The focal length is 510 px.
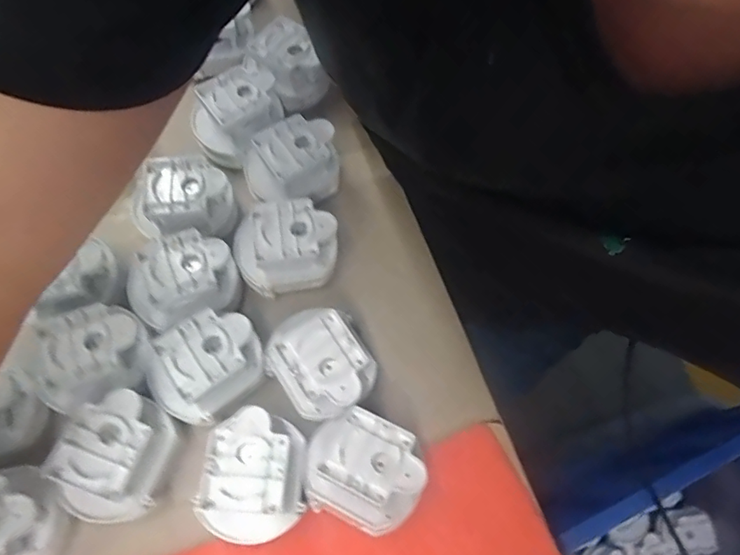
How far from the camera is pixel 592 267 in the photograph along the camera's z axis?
9.93 inches

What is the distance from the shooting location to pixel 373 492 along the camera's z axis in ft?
0.902

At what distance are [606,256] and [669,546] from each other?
2.107 ft

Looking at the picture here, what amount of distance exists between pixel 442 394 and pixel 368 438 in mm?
76

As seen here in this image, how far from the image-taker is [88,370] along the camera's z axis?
0.299 metres

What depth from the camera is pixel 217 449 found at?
0.934 feet

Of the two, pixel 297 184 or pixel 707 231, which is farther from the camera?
pixel 297 184

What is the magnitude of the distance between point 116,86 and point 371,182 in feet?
0.842

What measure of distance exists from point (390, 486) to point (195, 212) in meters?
0.216

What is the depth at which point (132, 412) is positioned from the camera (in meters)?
0.289

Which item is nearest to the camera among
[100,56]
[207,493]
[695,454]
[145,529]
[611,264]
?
[100,56]

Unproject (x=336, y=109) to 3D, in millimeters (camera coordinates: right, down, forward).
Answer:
(-28, -143, 433)

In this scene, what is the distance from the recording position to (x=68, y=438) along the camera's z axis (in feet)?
0.920

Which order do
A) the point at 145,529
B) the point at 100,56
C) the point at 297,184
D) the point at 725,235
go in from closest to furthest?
the point at 100,56 < the point at 725,235 < the point at 145,529 < the point at 297,184

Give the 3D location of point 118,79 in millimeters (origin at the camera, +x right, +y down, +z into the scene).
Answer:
(-85, -67, 171)

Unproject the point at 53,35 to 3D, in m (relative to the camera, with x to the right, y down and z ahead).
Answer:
(-0.097, -0.074, 0.156)

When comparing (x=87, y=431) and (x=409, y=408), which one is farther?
(x=409, y=408)

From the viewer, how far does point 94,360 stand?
0.991 feet

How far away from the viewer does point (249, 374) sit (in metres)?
0.316

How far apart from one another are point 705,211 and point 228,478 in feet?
0.843

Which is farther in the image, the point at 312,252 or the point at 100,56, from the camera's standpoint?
the point at 312,252

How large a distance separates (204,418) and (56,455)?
7.8 centimetres

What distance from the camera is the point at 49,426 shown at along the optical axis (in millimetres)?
316
